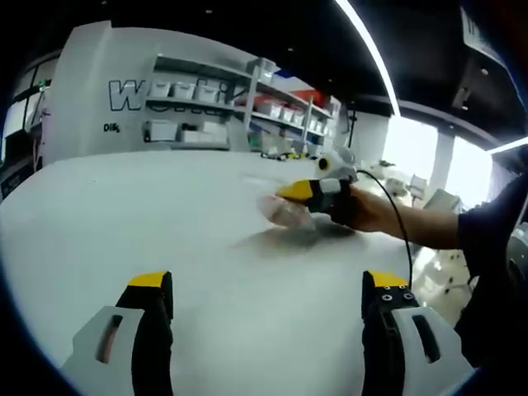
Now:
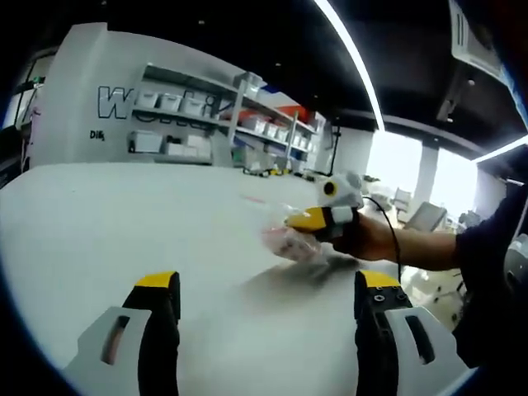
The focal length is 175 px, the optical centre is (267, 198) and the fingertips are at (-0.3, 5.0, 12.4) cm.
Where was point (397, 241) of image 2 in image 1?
[400, 218]
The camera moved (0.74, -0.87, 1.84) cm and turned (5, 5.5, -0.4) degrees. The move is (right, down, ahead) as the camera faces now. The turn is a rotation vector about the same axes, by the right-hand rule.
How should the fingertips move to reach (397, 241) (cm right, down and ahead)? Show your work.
Match in image 1: (400, 218)
Lens distortion: too large to triangulate
Depth by eye ≈ 24.0 cm
Right of the camera ≈ 23.0 cm
Down from the camera ≈ 7.6 cm
From the fingertips = (right, down, depth) − fingertips = (23.0, 7.6, 24.0) − (-0.3, 5.0, 12.4) = (23.3, 2.6, 11.6) cm
Would closing now pinch that exact spot? no
